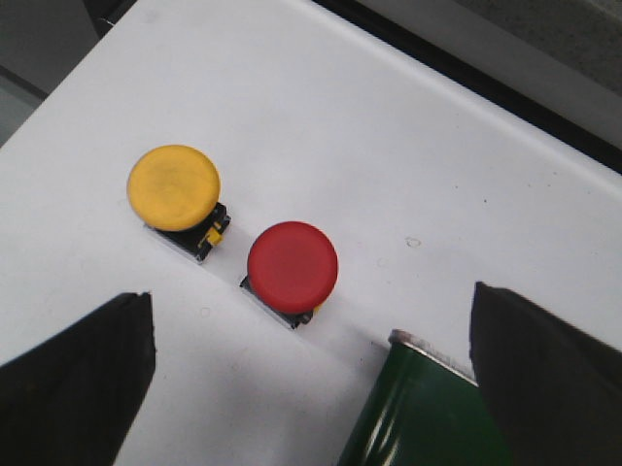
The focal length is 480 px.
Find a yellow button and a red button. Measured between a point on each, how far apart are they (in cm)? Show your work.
Yellow button: at (173, 183), depth ≈ 20.2 cm
Red button: at (293, 256), depth ≈ 19.9 cm
Difference across the image ≈ 5.9 cm
Depth difference = 20.2 - 19.9 = 0.3 cm
Total distance = √(difference across the image² + depth difference²) = √(5.9² + 0.3²) = 5.9 cm
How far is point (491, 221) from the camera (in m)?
0.298
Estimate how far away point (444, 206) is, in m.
0.297
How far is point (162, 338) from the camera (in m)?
0.252
